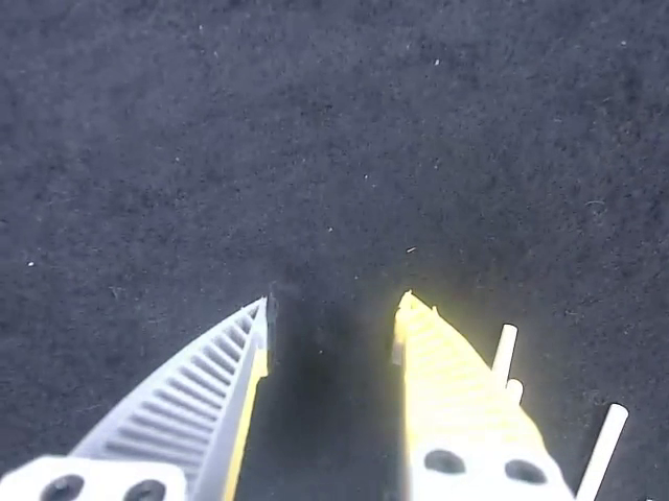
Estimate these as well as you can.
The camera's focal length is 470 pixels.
* **est. distance the surface at (32, 255) to the surface at (263, 435):** 3.4 inches.
* **measured depth of the surface at (53, 412):** 5.7 inches.
* **camera-to-surface at (470, 184) distance:** 5.5 inches.
* **the surface at (600, 268) → the surface at (53, 412) length:** 6.9 inches.
* **the surface at (262, 332) distance to camera:** 4.5 inches.
